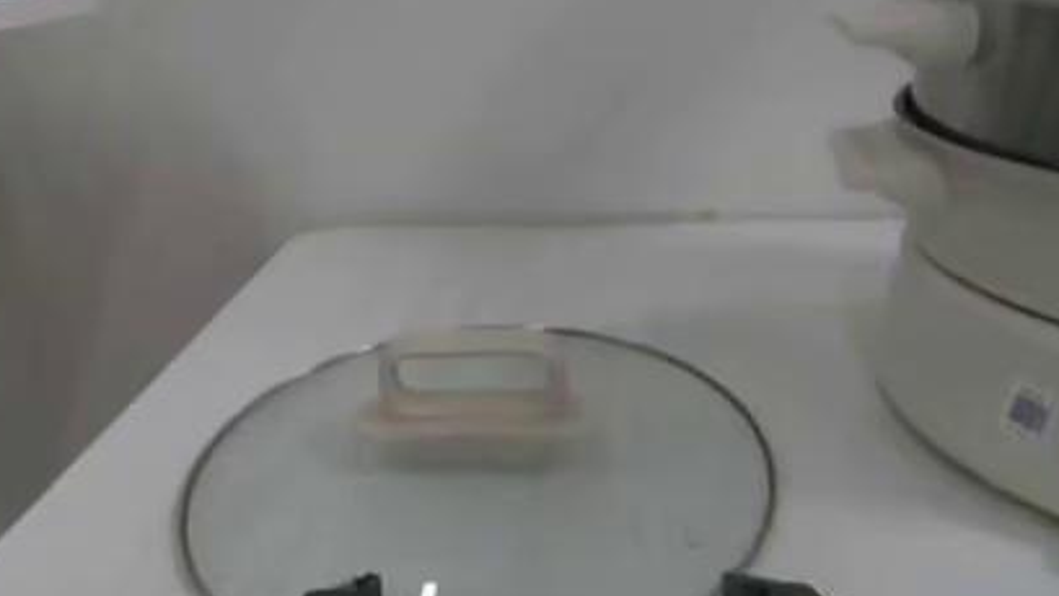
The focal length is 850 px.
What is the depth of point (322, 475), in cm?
42.3
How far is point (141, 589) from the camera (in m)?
0.36
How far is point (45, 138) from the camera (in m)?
0.76
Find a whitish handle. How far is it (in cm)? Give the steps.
Position in the image: (920, 24)
Edges: (853, 10), (978, 45)
Span in pixels = √((978 - 853)² + (45 - 10)²) = 130 px
True span ≈ 5.4 cm
Distance from the camera = focal length · true span / span in pixels = 850 · 5.4 / 130 = 35.3 cm
